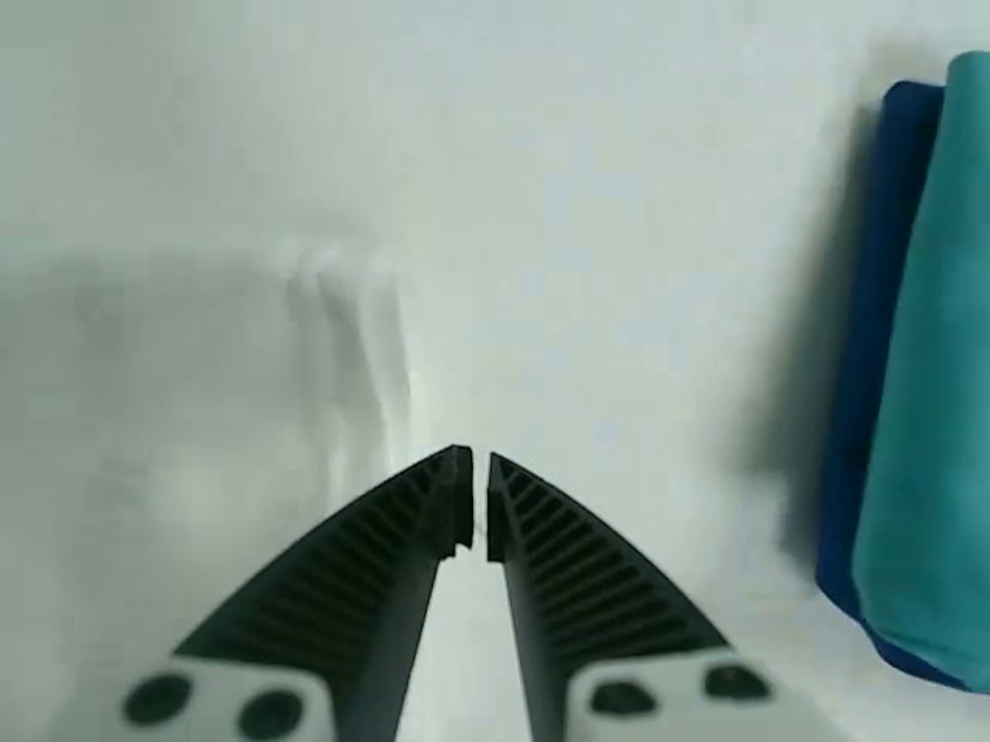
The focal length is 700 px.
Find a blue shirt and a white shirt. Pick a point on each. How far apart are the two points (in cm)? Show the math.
Blue shirt: pixel (870, 342), depth ≈ 16.8 cm
White shirt: pixel (200, 432), depth ≈ 18.7 cm
Gap in the image plane ≈ 17.1 cm
Depth gap = 18.7 - 16.8 = 1.9 cm
Distance = √(gap in the image plane² + depth gap²) = √(17.1² + 1.9²) = 17.2 cm
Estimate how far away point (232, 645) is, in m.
0.083
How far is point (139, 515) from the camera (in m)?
0.189
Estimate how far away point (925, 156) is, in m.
0.165
